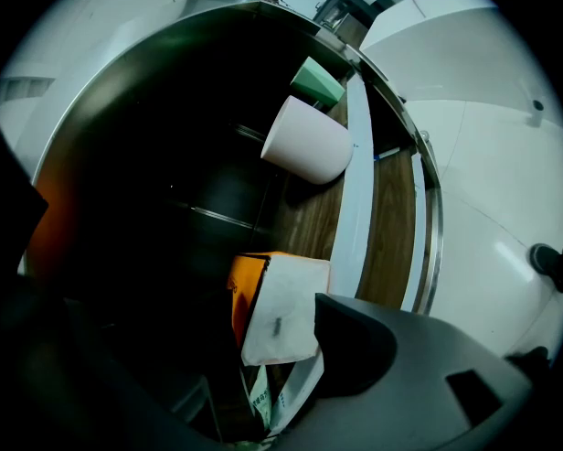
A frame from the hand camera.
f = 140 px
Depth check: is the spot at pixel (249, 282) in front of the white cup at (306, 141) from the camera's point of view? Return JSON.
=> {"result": true}
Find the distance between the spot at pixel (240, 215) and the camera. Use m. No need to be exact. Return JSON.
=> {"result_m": 0.48}
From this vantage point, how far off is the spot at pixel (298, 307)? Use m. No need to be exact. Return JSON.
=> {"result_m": 0.10}
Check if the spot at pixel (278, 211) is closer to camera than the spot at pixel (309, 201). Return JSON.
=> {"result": false}
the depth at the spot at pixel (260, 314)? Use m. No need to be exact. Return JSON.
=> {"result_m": 0.09}
